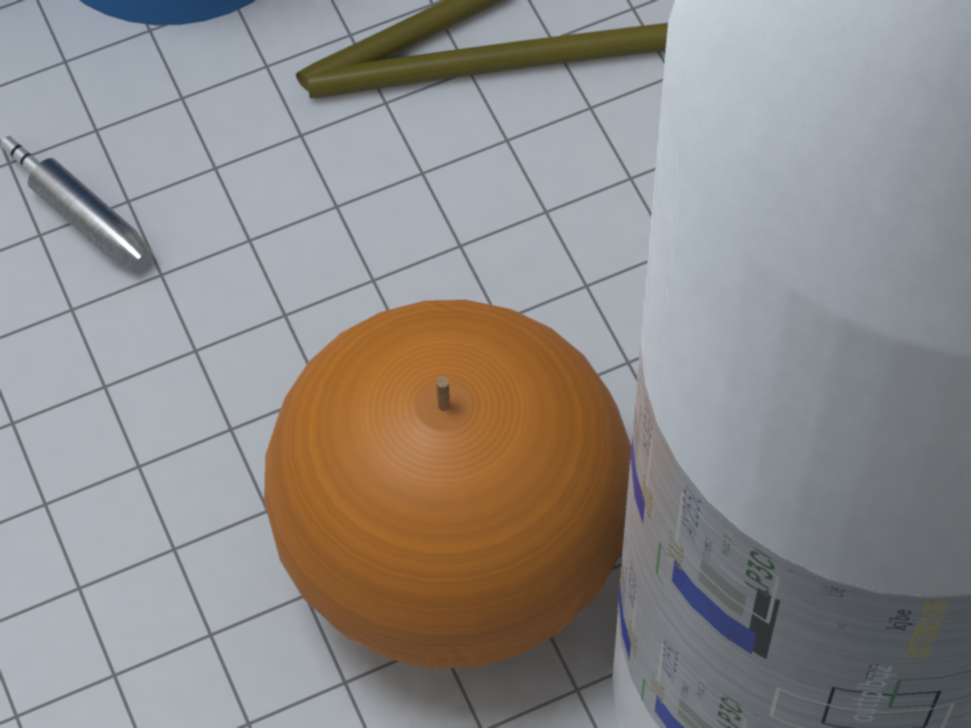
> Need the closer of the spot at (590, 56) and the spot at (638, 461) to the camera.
the spot at (638, 461)
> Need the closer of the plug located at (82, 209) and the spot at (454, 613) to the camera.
the spot at (454, 613)
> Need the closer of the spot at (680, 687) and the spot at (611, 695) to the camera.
the spot at (680, 687)
